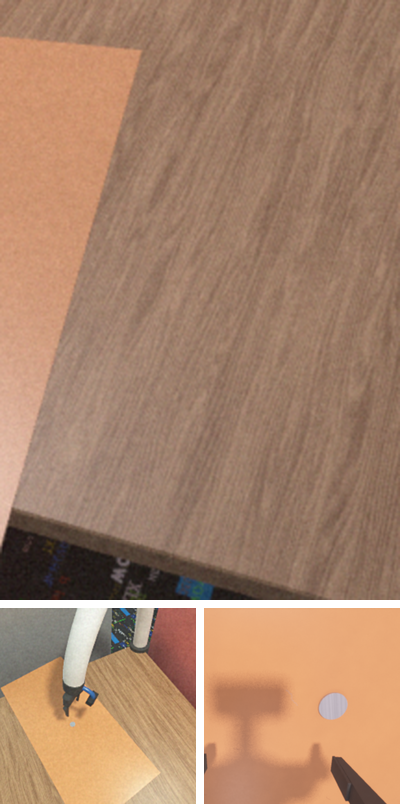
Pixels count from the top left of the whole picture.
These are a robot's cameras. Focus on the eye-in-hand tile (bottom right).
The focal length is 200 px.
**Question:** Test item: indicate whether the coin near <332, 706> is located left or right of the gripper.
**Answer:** In the photo, the coin near <332, 706> is found to the right of the gripper.

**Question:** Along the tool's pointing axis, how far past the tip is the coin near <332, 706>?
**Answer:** The coin near <332, 706> lies ahead of the gripper tips, along the gripper axis, by 3.0 centimeters.

